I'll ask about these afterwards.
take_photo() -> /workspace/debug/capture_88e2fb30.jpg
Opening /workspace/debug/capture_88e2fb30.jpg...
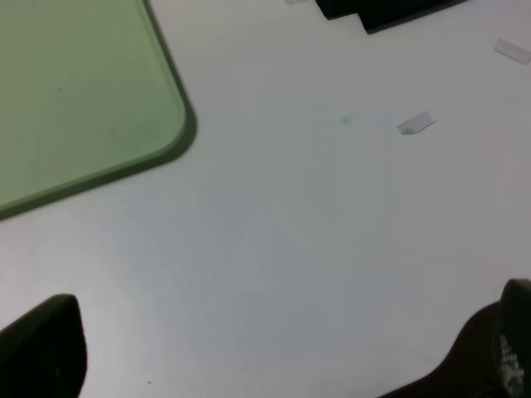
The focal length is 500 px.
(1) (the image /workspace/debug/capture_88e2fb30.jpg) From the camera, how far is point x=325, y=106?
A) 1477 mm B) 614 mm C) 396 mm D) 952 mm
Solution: C)
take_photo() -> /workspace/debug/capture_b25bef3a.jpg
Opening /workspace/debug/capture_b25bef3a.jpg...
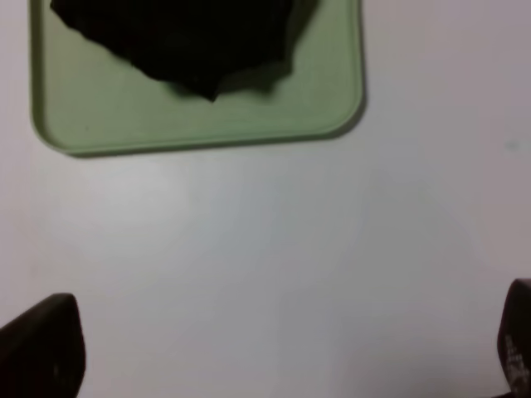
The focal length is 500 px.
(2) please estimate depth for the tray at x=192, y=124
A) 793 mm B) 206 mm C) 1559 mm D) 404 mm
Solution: D)
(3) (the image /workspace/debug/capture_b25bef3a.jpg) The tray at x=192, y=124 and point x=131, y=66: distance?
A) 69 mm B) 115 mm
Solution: A)
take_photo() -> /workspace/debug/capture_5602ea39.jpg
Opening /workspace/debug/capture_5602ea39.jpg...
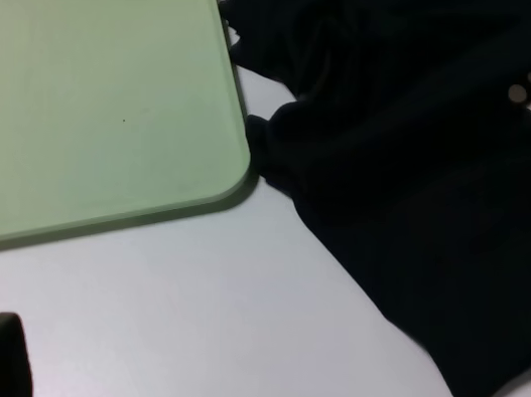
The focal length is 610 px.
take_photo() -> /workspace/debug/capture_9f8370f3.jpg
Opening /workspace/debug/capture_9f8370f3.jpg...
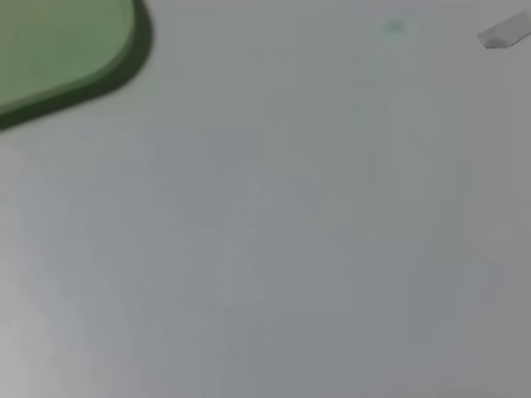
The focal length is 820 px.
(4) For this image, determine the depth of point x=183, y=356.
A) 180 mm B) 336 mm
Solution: B)
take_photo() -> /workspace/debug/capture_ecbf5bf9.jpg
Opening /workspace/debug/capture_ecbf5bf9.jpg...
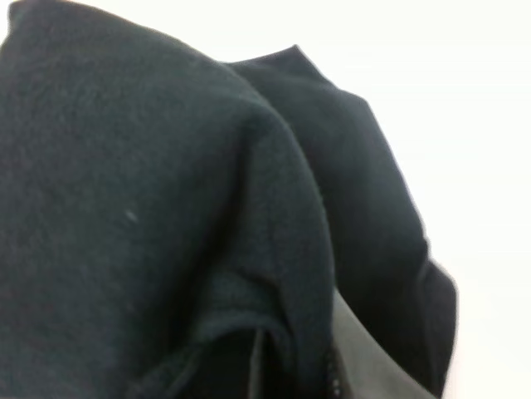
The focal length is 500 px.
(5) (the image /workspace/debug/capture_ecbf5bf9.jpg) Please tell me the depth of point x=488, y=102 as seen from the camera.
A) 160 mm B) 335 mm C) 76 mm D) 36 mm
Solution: B)
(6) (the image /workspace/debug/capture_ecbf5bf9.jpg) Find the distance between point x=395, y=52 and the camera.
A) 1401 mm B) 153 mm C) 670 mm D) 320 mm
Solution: D)
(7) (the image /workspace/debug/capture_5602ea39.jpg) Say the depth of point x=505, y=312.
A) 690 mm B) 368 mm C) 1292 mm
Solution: B)
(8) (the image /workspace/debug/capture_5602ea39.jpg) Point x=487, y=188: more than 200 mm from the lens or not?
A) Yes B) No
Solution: A)
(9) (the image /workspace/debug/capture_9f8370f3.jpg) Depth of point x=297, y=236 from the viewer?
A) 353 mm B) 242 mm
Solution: A)
